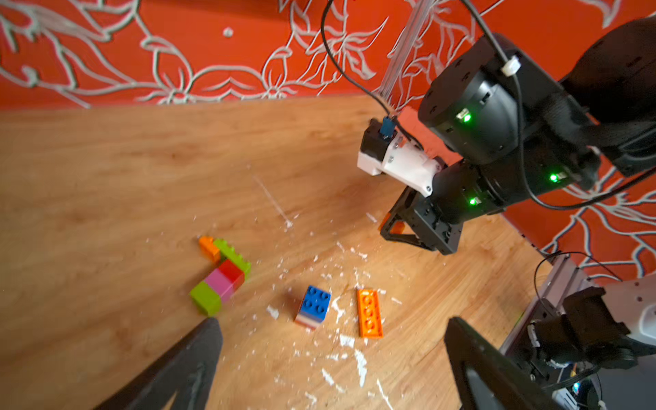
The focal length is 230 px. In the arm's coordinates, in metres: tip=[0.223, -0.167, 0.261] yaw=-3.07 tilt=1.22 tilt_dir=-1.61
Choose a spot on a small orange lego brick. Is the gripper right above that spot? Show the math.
Small orange lego brick: pixel (367, 295)
Spot straight below the gripper: (272, 386)
Gap right in the image ≈ 0.130 m
Gap up in the image ≈ 0.110 m
Image right, in the arm's axes = (cos(yaw), sin(yaw)) = (cos(-3.07), sin(-3.07)) = (-0.997, -0.072)
Image up, in the arm's axes = (-sin(yaw), cos(yaw)) = (0.072, -0.997)
Move = gap right × image right + gap up × image up = 0.130 × (-0.997, -0.072) + 0.110 × (0.072, -0.997) = (-0.122, -0.119) m
Goal = tip + move = (0.223, -0.167) + (-0.122, -0.119) = (0.101, -0.286) m
Length of the move = √((-0.122)² + (-0.119)²) = 0.170 m
Lined up (within 0.02 m)? 0.170 ≥ 0.02, so no
